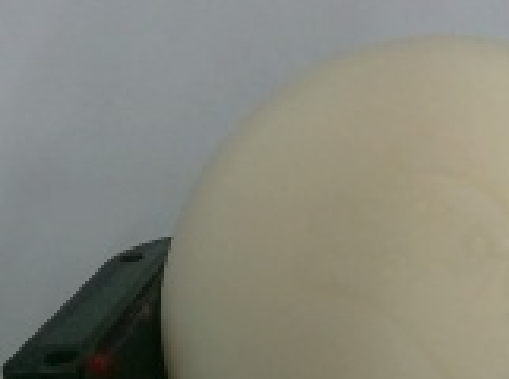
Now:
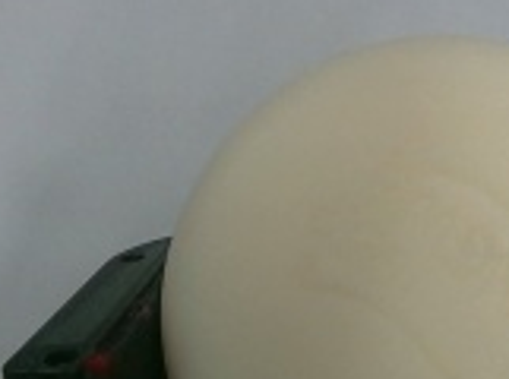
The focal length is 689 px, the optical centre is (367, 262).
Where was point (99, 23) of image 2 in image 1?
[15, 48]
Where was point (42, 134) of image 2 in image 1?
out of view
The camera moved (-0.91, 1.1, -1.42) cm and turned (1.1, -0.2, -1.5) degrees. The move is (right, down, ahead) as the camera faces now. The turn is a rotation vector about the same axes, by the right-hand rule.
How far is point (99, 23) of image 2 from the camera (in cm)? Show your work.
Match in image 1: (15, 48)
Lens distortion: small
With the camera's turn undone = (15, 48) rotated by (-1.1, 0.2, 1.5) degrees = (26, 54)
Disparity in x = 26 - 99 = -73 px
Pixels from centre = 26 - 367 = -341 px
Depth = (focal length * move right - pixels from centre * move ahead) / disparity = (689 * (-0.91) - (-341) * (-1.42)) / (-73) = (-626.99 - 484.22) / (-73) = -1111.21 / (-73) = 15.2 cm
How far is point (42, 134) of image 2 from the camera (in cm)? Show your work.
Match in image 1: out of view, so can't triangulate
Depth ≈ 14.3 cm
